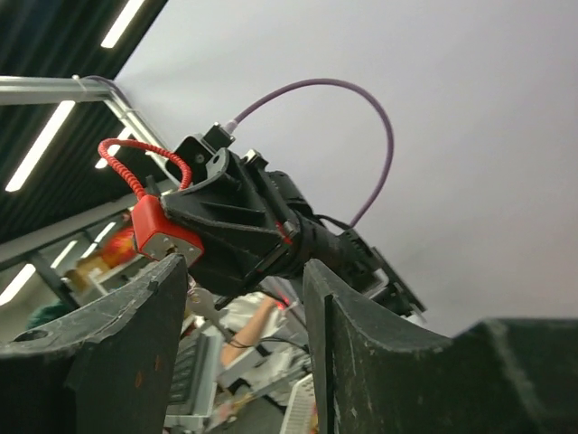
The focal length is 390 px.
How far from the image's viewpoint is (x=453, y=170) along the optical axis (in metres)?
0.656

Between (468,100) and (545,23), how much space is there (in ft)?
0.435

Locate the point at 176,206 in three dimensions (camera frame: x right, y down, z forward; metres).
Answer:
(-0.059, -0.005, 0.199)

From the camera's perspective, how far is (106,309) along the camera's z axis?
8.7cm

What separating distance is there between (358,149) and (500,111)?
21.9 cm

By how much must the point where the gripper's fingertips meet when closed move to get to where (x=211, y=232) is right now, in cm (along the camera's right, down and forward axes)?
(-2.6, -0.8, 6.5)

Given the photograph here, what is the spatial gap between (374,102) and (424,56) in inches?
3.89

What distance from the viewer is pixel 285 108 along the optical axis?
702mm

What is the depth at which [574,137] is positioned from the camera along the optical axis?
597 millimetres

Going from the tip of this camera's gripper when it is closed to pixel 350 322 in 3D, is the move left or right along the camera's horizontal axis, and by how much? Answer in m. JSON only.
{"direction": "right", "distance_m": 0.030}

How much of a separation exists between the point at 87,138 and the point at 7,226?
130.9 centimetres

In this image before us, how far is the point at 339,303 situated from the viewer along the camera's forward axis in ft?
0.305

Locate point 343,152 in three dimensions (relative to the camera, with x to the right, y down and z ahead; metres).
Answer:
(0.095, -0.115, 0.696)

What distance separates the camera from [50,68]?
2465 millimetres

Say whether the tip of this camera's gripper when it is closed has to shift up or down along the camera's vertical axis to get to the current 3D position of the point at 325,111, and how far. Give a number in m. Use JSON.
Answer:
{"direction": "up", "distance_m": 0.201}

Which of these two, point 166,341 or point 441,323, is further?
point 441,323

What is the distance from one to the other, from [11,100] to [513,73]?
2.530 ft

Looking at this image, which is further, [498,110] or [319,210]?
[319,210]

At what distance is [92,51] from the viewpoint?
262.0 cm

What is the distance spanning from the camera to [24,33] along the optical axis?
6.976 ft

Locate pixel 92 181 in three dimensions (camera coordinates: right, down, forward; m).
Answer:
(-2.312, -0.419, 4.380)

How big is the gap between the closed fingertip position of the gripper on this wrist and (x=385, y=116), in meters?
0.568

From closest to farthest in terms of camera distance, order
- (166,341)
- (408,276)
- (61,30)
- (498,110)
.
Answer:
(166,341) → (498,110) → (408,276) → (61,30)

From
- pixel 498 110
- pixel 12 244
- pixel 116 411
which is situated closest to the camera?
pixel 116 411

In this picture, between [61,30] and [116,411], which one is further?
[61,30]

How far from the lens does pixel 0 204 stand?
3.454 meters

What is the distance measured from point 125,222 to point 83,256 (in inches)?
27.42
